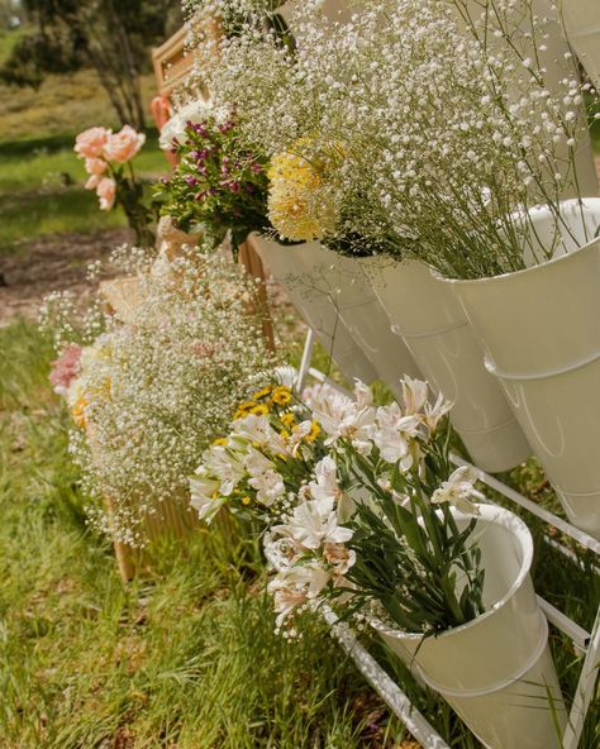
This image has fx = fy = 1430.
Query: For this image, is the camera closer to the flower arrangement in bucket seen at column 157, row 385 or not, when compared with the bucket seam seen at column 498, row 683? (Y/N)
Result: N
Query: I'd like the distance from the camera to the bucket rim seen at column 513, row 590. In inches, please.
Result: 66.4 in
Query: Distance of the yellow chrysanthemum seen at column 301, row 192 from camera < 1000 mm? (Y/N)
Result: N
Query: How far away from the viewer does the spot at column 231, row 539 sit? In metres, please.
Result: 2.598 m
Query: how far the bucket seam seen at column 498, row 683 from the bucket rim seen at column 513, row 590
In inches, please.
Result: 4.7 in
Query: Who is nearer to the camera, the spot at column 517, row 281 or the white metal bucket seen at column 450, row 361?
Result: the spot at column 517, row 281
